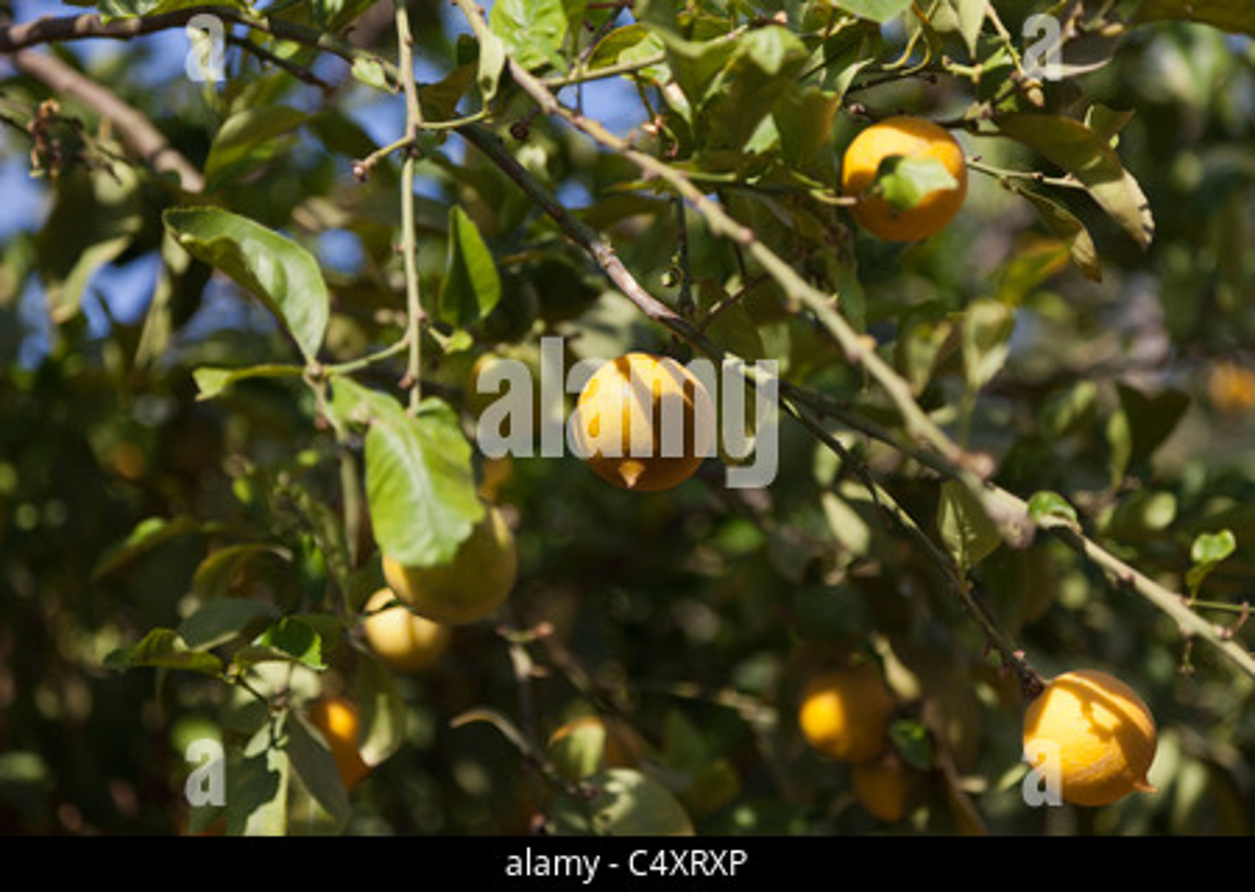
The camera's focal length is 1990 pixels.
Camera-to-sunlit leaf located at (260, 268) range? Reply in plain English. Answer: That's 998 millimetres.
Estimate how far from the lens the yellow-green orange located at (1091, 737) is. Reply in plain English. Answer: Roughly 983 millimetres from the viewpoint.
What's the depth to the ripe orange located at (642, 422)? Reply in plain English. Answer: Depth: 973 millimetres.
Which is further into the scene, the point at (575, 271) or the green leaf located at (414, 475)? Reply in plain English. Answer: It's the point at (575, 271).
